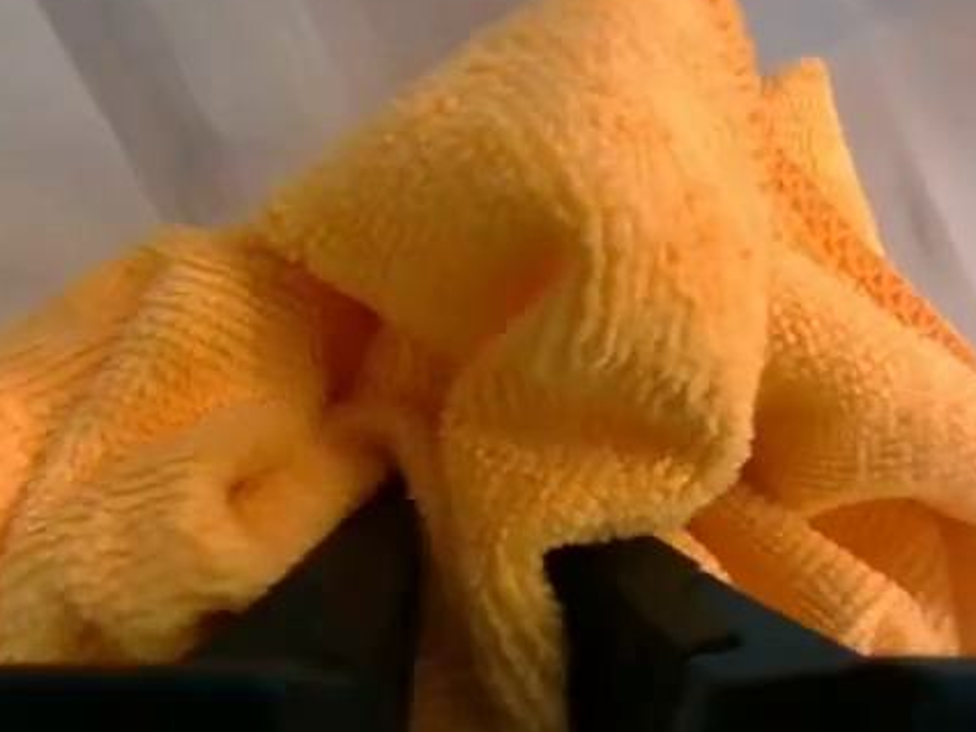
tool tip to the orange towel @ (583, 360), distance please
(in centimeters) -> The orange towel @ (583, 360) is 4.1 cm away.
